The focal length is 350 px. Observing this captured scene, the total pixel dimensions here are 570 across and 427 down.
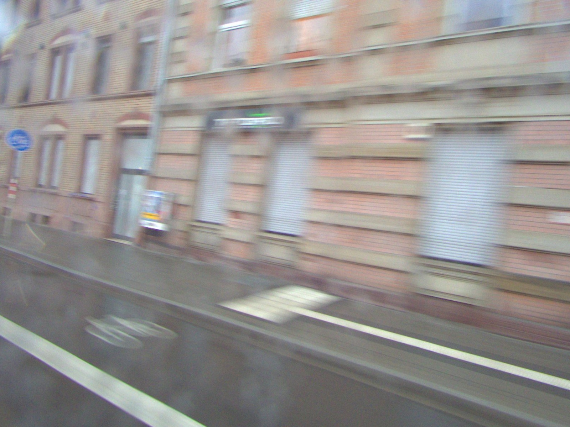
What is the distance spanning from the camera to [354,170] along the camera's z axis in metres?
7.07

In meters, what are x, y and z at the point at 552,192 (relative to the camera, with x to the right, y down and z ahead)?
(4.15, -0.32, 5.27)

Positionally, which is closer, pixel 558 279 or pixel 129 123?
pixel 558 279

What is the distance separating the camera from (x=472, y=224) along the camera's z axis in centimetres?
613

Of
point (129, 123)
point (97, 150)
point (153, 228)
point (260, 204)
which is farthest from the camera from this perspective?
point (97, 150)

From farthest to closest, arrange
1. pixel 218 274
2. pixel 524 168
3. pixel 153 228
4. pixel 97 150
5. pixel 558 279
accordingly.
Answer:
1. pixel 97 150
2. pixel 153 228
3. pixel 218 274
4. pixel 524 168
5. pixel 558 279

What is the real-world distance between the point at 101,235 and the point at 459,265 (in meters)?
10.4

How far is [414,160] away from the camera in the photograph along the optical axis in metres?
6.47

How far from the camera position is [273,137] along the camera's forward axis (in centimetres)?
858

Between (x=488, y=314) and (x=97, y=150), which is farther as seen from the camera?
(x=97, y=150)

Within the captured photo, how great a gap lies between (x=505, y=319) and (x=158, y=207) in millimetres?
8418

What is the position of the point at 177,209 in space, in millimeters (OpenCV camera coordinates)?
(-2954, -95, 9888)

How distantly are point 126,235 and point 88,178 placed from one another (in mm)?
2852

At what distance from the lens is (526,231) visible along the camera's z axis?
543 cm

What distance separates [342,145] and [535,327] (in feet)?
15.1

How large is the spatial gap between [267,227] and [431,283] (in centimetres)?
400

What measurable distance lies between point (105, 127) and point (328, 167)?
8.35 metres

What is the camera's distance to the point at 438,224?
21.0 feet

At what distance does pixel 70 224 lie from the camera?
494 inches

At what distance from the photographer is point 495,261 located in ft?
18.8

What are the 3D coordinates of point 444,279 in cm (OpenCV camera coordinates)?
(283, 113, 609)

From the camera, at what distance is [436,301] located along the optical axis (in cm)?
614
